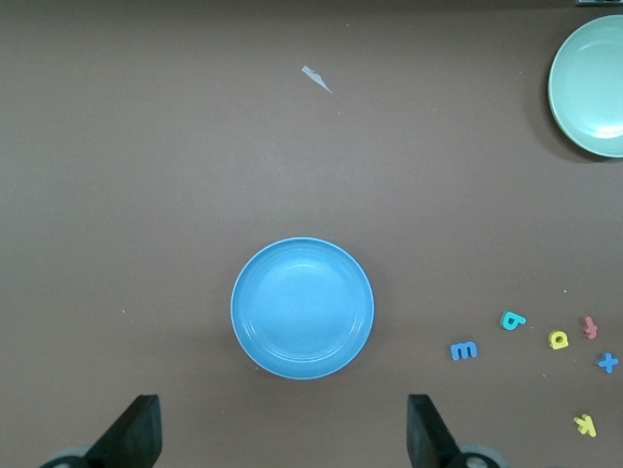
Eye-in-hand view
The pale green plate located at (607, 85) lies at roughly 60.7 centimeters from the camera.
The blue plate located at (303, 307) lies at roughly 59.3 centimeters from the camera.
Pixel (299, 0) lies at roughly 59.6 centimeters from the camera.
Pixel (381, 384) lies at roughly 60.0 centimeters from the camera.
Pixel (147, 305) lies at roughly 59.1 centimeters from the camera.
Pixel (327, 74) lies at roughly 59.8 centimeters from the camera.
